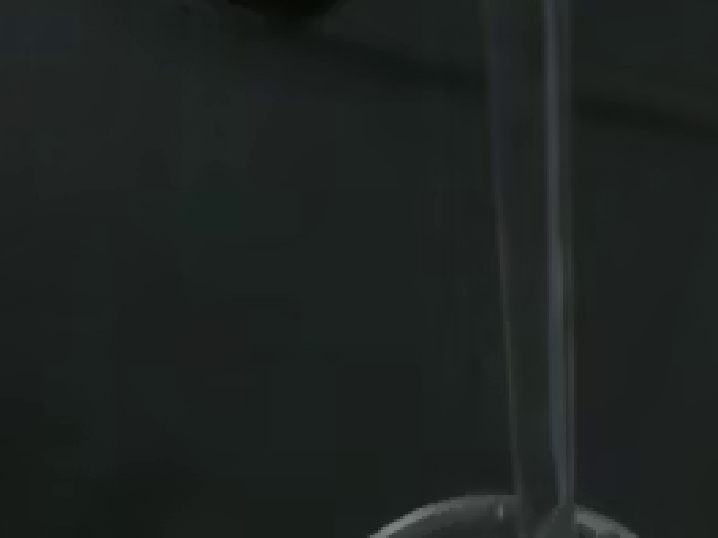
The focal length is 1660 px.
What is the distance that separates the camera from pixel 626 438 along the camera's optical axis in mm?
433

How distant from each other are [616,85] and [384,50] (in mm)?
80

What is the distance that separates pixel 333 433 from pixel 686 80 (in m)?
0.175

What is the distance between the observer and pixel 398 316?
0.472 m

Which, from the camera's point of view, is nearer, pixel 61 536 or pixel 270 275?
pixel 61 536

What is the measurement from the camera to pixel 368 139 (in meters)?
0.529

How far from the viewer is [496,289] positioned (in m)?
0.475

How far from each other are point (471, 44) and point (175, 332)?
0.502ft

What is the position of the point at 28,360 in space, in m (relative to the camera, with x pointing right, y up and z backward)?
(-0.095, -0.026, -0.476)

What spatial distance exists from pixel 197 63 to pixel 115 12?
0.049 m

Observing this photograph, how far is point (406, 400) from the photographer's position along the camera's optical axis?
45.0cm

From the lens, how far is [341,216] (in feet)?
1.655

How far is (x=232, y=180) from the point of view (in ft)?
1.709

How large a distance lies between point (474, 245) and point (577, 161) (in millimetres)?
47

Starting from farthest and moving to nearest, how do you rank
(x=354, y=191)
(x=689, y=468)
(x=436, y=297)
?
(x=354, y=191)
(x=436, y=297)
(x=689, y=468)

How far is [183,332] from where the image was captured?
1.564ft

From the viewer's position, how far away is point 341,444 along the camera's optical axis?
442mm

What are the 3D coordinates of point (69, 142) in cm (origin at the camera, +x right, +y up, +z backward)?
(-9.6, 4.2, -54.5)

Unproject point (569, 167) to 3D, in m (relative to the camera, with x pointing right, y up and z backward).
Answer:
(0.064, 0.031, -0.506)

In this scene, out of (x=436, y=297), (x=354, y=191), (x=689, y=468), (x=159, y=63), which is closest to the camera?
(x=689, y=468)

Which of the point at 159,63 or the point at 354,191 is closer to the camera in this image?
the point at 354,191

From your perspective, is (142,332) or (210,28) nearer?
(142,332)
